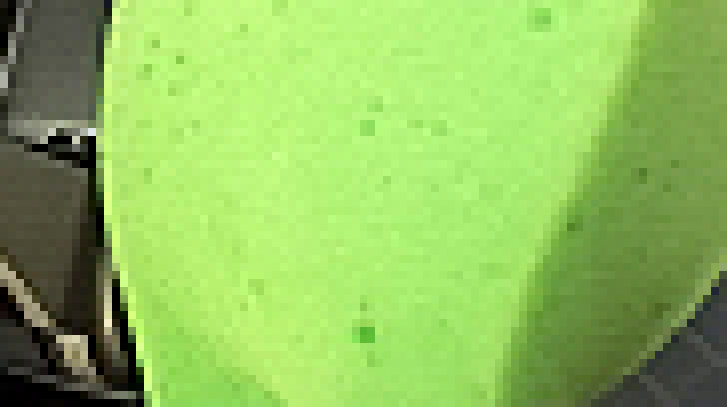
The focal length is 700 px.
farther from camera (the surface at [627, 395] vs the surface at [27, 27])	the surface at [627, 395]
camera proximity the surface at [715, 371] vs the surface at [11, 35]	the surface at [11, 35]
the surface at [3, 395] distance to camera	41 centimetres
